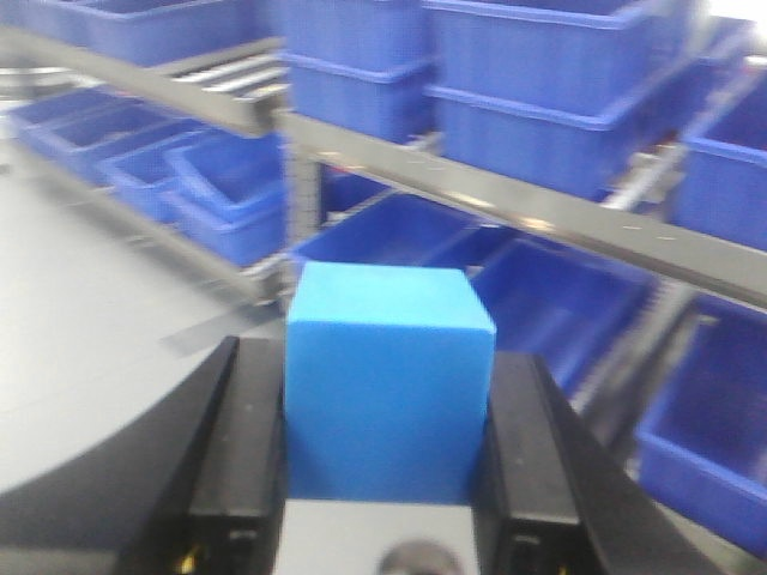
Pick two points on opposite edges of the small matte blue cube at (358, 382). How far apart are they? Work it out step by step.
Real span ≈ 3.4 cm
Opposite edges: (287, 379), (488, 389)
Span in pixels = √((488 − 287)² + (389 − 379)²) = 201 px
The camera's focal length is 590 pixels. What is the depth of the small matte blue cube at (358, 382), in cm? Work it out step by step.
Distance = focal length × real span / span in pixels = 590 × 3.4 / 201 = 10.0 cm
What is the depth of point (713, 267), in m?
0.955
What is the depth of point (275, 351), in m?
0.111
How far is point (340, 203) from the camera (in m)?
2.113
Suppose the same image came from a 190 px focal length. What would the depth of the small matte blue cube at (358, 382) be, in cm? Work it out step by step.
Distance = focal length × real span / span in pixels = 190 × 3.4 / 201 = 3.2 cm
